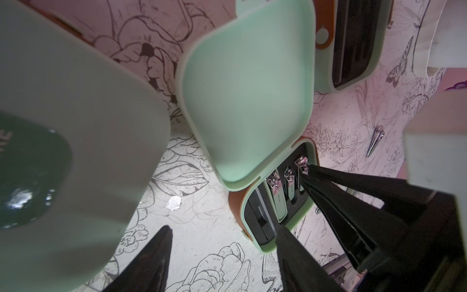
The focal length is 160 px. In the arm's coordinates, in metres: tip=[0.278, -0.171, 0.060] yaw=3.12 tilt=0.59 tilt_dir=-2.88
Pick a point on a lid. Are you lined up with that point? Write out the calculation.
Lid: pixel (245, 74)
Where the gripper would land: (194, 193)
Offset right in the image: about 0.037 m
Offset up in the image: about 0.085 m
Image right, in the arm's axes = (cos(yaw), sin(yaw)) = (cos(3.12), sin(3.12)) = (-1.000, 0.022)
Image up, in the arm's axes = (-sin(yaw), cos(yaw)) = (-0.022, -1.000)
Move = offset right * image right + offset up * image up = 0.037 * (-1.000, 0.022) + 0.085 * (-0.022, -1.000) = (-0.039, -0.084) m
Target = tip + move = (0.278, -0.171) + (-0.039, -0.084) = (0.239, -0.255) m
Distance to move = sqrt((-0.039)^2 + (-0.084)^2) = 0.093 m
Lined up (within 0.02 m)? 0.093 >= 0.02, so no
